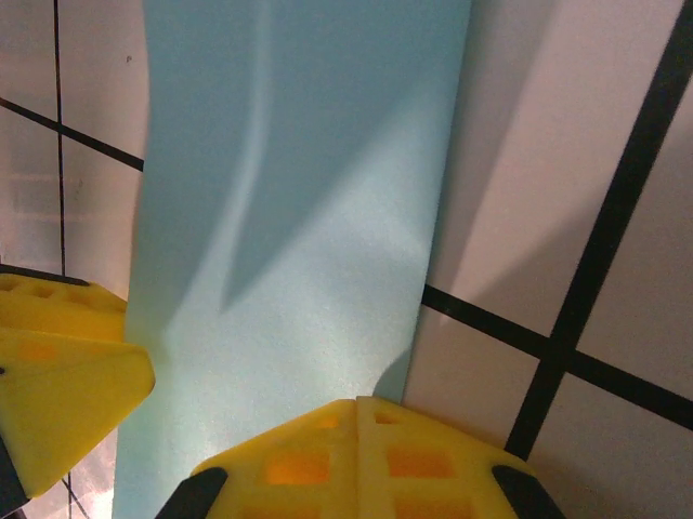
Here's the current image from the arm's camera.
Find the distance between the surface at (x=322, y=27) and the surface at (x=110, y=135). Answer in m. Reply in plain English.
Measured in 3D, the distance from the surface at (x=322, y=27) to the surface at (x=110, y=135) is 0.100 m.
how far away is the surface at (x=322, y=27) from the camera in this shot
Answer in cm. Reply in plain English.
The surface at (x=322, y=27) lies at roughly 8.6 cm from the camera.
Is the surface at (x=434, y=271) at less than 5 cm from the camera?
no
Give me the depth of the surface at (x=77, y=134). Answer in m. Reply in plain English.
The camera is separated from the surface at (x=77, y=134) by 0.166 m.
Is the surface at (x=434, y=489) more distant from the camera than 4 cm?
yes
